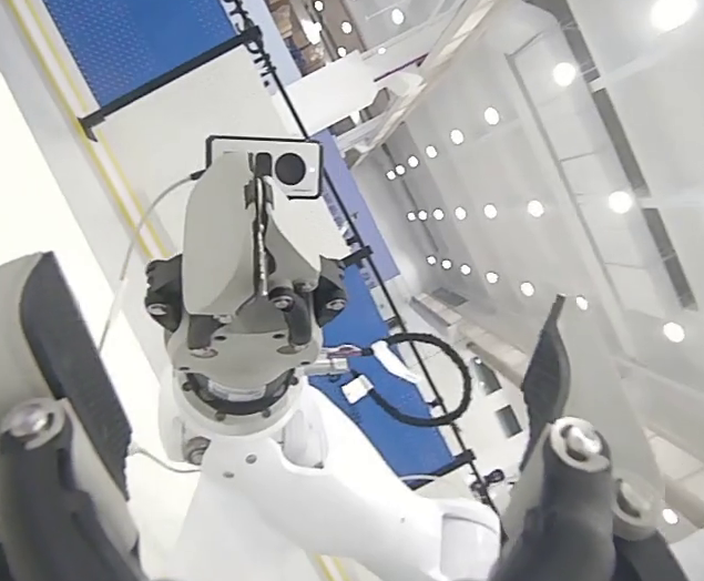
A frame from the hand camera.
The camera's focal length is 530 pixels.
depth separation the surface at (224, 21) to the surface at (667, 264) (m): 2.24
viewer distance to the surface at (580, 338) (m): 0.11
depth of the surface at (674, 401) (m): 5.53
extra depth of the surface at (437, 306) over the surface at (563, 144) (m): 1.92
